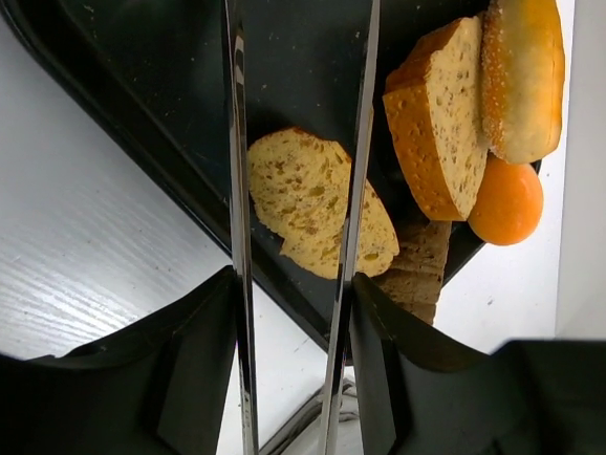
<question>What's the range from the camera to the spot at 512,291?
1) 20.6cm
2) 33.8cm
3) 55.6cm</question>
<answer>3)</answer>
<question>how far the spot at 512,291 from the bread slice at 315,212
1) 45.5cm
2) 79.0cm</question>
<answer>1)</answer>
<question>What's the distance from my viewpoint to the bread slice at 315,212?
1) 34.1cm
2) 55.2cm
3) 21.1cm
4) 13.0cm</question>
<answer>3)</answer>
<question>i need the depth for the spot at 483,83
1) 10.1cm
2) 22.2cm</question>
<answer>2)</answer>
